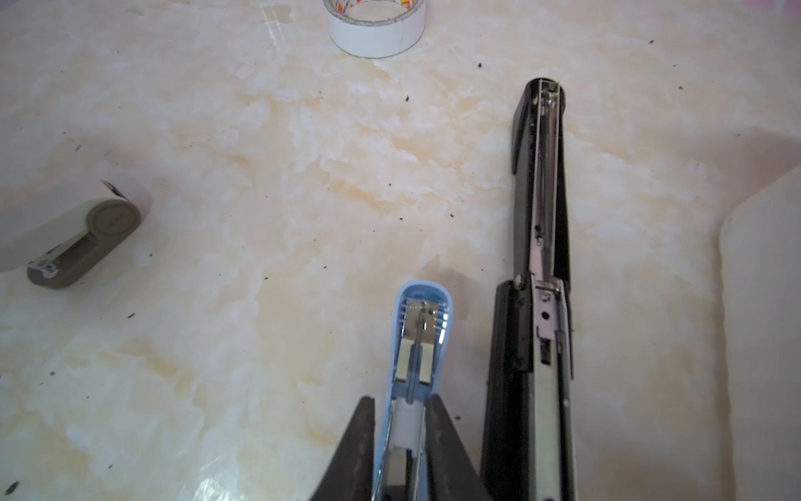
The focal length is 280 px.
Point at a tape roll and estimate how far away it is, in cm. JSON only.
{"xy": [376, 28], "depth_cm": 22.6}
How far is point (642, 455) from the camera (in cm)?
13.4
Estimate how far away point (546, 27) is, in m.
0.258
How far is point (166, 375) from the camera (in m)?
0.152
